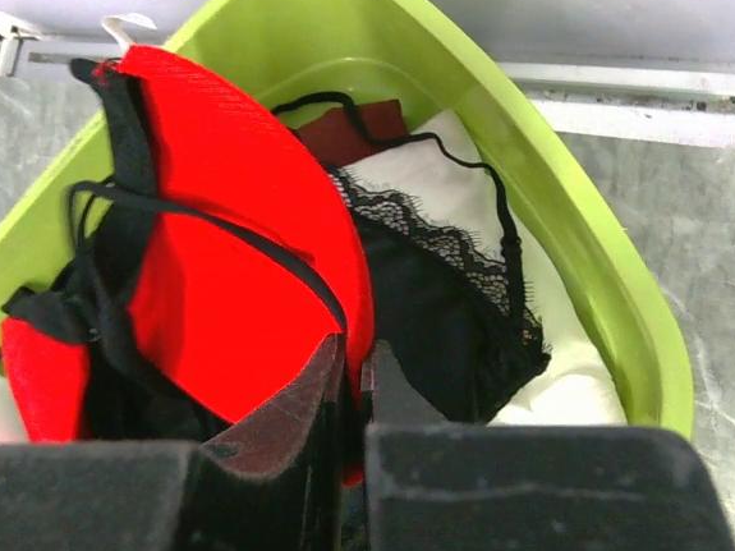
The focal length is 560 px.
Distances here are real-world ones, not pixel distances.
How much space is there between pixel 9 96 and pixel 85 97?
0.092 metres

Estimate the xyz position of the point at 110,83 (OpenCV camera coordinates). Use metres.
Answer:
(-0.076, -0.057, 0.167)

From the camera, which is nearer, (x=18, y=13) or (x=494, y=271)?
(x=494, y=271)

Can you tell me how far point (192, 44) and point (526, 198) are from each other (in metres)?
0.169

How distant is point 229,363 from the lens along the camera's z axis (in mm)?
183

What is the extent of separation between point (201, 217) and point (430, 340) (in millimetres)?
89

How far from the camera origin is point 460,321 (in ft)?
0.668

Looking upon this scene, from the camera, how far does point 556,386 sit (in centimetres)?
21.5

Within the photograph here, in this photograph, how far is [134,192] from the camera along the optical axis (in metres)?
0.185

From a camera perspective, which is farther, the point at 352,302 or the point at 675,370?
the point at 675,370

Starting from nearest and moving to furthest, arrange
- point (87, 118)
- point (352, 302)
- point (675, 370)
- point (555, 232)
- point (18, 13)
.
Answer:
point (352, 302)
point (675, 370)
point (555, 232)
point (87, 118)
point (18, 13)

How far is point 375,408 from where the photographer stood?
94 millimetres

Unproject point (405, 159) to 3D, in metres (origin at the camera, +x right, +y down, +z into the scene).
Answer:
(0.017, -0.052, 0.250)

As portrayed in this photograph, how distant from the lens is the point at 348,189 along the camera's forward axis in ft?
0.763

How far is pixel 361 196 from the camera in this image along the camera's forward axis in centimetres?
22.9

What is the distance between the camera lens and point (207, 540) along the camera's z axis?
35mm

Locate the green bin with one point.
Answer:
(586, 263)

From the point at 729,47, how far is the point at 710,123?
0.115ft
